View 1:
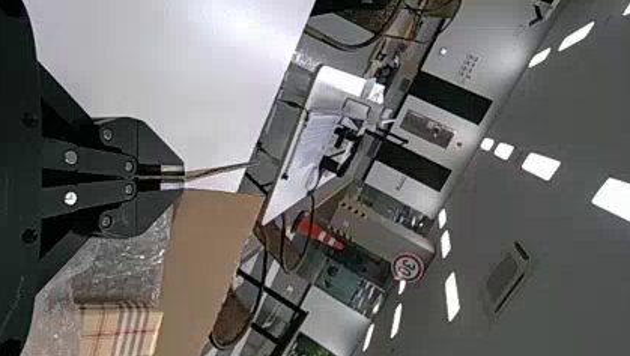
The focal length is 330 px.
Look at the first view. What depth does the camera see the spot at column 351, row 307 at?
10.42 m.

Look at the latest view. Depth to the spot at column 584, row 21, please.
6.02 m.

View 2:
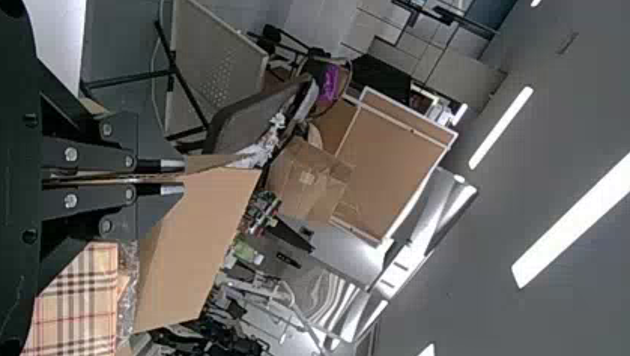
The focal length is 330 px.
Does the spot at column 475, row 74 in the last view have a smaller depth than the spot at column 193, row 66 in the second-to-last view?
Nope.

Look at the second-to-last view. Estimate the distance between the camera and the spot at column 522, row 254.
3.71 m.

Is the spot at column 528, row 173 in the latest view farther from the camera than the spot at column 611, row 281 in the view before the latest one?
Yep.

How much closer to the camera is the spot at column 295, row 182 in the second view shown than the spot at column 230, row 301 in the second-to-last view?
0.24 m.

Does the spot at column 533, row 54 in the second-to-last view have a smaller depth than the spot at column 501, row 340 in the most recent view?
Nope.

